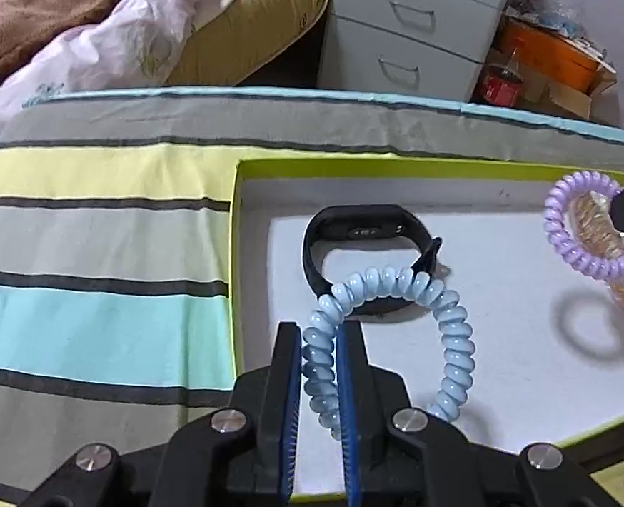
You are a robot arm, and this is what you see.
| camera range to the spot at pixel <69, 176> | 8.8 in |
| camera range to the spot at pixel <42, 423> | 5.7 in |
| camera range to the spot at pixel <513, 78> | 37.3 in |
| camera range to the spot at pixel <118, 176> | 9.0 in |
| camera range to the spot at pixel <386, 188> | 8.9 in |
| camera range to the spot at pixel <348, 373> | 3.7 in |
